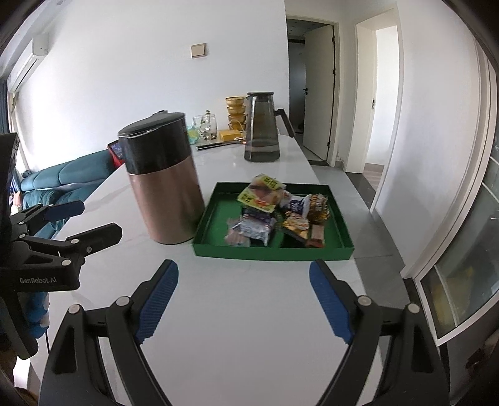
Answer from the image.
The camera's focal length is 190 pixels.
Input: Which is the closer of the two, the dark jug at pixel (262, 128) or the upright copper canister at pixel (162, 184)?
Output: upright copper canister
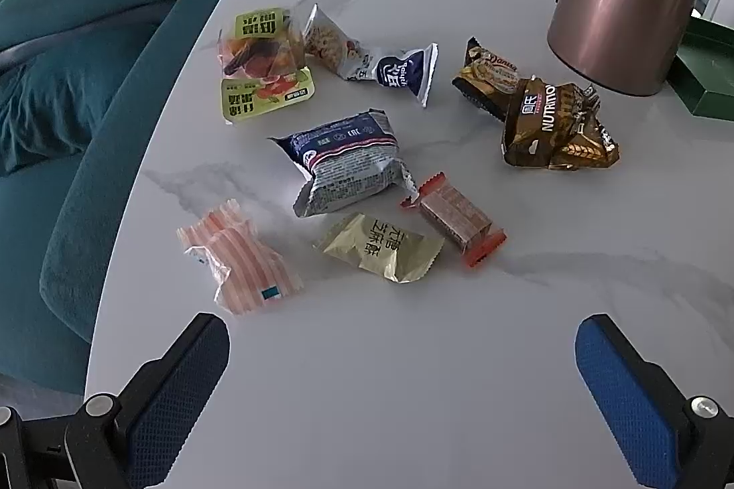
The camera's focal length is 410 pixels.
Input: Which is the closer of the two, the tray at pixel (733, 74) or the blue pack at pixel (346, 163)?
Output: blue pack
